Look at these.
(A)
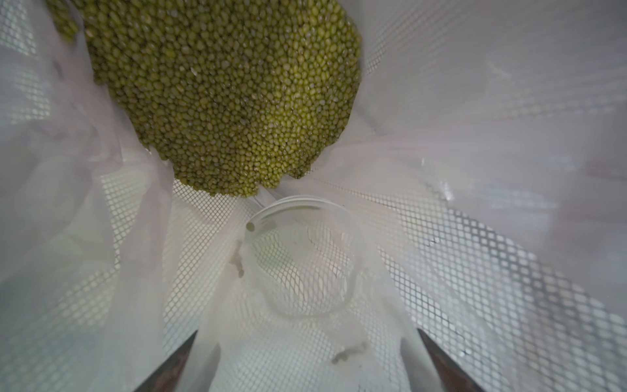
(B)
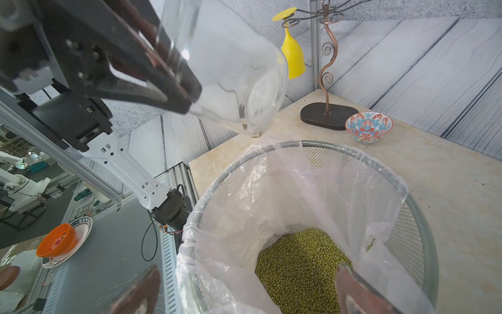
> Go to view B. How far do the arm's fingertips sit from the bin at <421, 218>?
15.9 centimeters.
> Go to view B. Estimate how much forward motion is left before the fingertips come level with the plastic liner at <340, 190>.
14.8 centimeters.
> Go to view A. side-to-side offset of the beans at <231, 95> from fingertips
Left: 6.1 centimeters.
